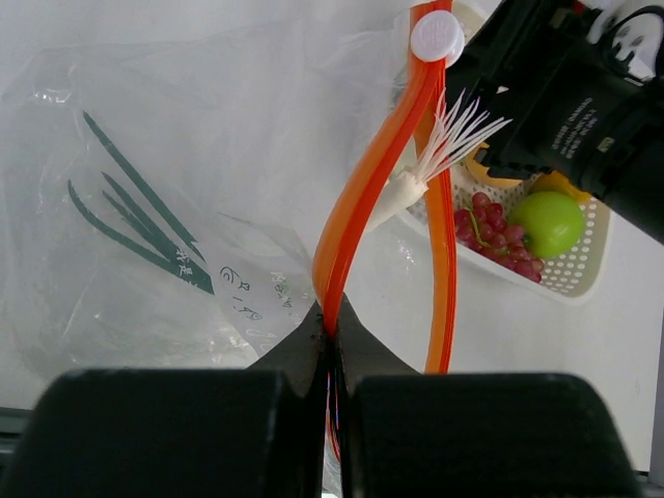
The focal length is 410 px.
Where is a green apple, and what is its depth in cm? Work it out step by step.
Location: (547, 223)
Opposite edges: (530, 194), (569, 249)
Size in pixels = √((569 - 530)² + (249 - 194)²) = 67 px
Actual size ≈ 7.9 cm
Distance from the camera = focal length × actual size / size in pixels = 410 × 7.9 / 67 = 48.3 cm
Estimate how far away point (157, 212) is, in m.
0.32
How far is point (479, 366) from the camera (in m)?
0.49
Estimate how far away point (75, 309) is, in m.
0.29
